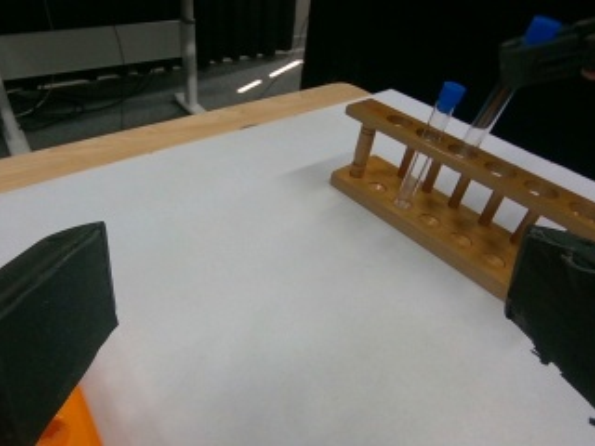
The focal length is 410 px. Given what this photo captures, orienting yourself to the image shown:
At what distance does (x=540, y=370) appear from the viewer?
274 mm

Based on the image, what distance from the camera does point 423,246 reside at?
1.165 ft

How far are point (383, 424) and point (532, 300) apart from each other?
0.178 metres

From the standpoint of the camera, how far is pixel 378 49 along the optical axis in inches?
51.93

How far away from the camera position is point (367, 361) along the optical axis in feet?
0.856

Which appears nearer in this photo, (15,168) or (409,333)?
(409,333)

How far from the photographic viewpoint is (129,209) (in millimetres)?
345

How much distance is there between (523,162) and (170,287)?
1.433 feet

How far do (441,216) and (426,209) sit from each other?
0.014 metres

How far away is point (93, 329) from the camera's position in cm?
7.7

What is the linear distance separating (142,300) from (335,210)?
0.191 m

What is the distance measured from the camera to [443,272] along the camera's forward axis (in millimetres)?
335

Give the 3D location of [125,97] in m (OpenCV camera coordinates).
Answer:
(-0.837, -0.611, 1.909)

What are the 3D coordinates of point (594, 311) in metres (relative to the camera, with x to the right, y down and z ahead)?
(0.049, 0.015, 0.069)

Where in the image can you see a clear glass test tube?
(488, 116)

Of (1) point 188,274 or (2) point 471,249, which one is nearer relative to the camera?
(1) point 188,274

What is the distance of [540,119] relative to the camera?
0.930 meters

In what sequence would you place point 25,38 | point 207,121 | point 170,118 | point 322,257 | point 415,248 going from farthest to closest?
point 170,118, point 25,38, point 207,121, point 415,248, point 322,257
